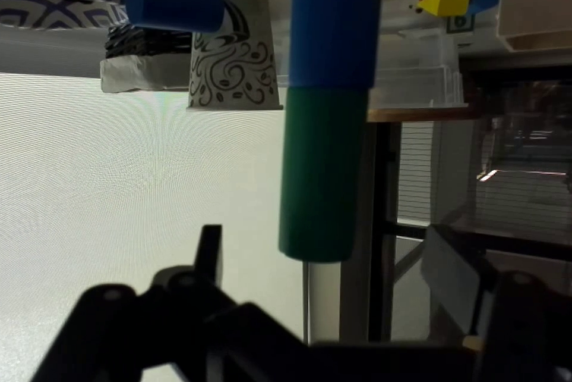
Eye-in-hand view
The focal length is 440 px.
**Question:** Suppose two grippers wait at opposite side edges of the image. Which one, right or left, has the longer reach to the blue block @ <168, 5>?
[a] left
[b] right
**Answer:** [b]

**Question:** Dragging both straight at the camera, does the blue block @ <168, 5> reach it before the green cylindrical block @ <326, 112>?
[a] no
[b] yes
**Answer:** [a]

